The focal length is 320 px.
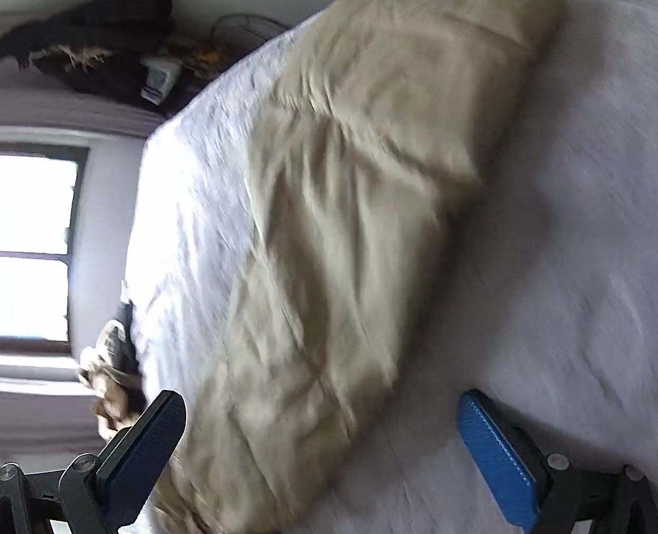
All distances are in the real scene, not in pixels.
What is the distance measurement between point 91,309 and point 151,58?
5.116 ft

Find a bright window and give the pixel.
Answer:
(2, 247)

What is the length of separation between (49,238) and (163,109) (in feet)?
3.741

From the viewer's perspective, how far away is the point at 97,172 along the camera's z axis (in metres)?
1.515

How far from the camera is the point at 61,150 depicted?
4.607 ft

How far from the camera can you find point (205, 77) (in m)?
1.395

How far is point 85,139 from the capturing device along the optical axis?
1.473 metres

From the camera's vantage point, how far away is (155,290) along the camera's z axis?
2.055 feet

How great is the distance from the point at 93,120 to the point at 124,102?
0.682ft

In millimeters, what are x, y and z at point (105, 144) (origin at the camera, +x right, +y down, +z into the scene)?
(-1293, -759, 1491)

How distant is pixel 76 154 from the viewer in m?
1.452

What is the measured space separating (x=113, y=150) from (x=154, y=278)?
4.723 ft

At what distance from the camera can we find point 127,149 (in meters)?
1.569

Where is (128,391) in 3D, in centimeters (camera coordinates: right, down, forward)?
(-66.9, 39.7, 87.4)

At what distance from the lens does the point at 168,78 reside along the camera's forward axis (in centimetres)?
130.0

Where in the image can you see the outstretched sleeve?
(360, 195)
